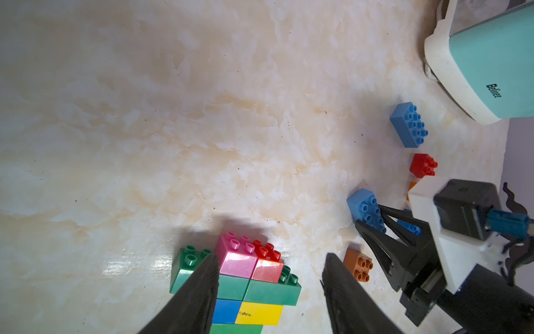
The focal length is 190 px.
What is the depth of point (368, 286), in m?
0.294
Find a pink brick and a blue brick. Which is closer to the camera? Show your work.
Pink brick: at (238, 258), depth ≈ 16.4 cm
Blue brick: at (405, 118), depth ≈ 27.8 cm
Depths: 16.4 < 27.8
Closer: pink brick
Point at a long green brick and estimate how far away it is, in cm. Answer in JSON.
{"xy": [264, 292], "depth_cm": 17.7}
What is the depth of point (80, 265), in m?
0.143
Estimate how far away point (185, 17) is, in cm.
16.2
